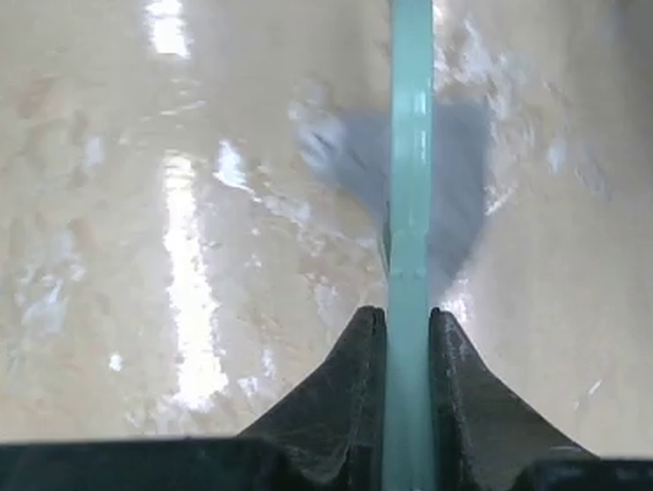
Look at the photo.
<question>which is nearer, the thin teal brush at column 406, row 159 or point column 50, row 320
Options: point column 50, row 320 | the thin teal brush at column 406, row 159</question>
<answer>the thin teal brush at column 406, row 159</answer>
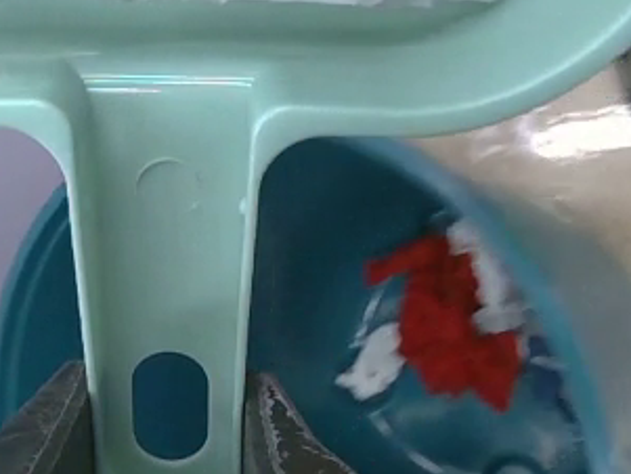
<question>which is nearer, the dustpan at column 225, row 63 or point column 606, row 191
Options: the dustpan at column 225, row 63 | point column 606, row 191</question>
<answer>the dustpan at column 225, row 63</answer>
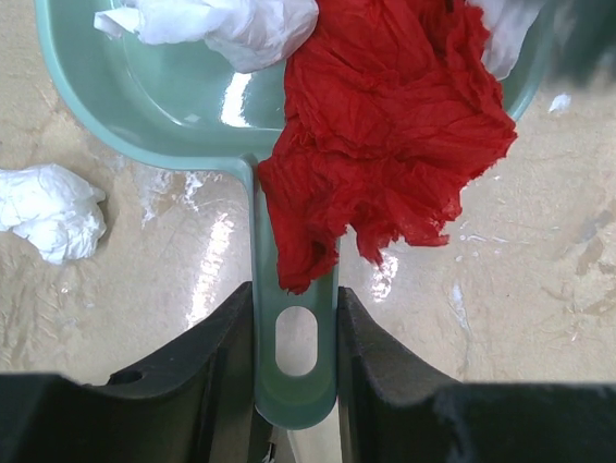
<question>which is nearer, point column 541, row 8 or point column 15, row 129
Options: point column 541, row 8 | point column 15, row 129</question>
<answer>point column 541, row 8</answer>
